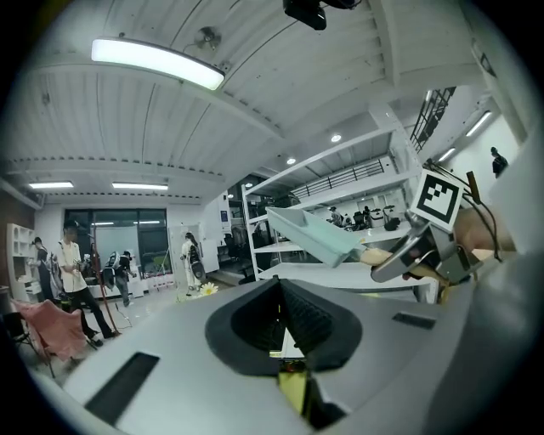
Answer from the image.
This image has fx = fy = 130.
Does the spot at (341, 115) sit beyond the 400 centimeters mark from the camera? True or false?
False.
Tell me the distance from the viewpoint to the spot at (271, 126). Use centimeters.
Roughly 176.5 centimeters.
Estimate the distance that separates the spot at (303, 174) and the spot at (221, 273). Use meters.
Around 3.904 meters.
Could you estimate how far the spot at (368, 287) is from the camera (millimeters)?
I'd estimate 875 millimeters.
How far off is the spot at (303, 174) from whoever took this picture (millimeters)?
About 1558 millimeters.
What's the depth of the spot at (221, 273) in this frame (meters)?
I'd estimate 3.828 meters.
